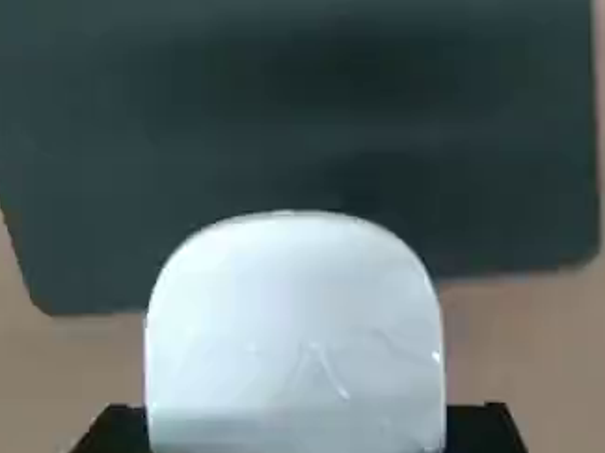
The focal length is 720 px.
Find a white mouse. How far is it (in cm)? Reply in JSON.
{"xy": [295, 370], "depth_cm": 12.7}
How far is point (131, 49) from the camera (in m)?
0.235
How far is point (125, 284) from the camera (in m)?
0.264
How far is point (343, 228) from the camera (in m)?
0.124
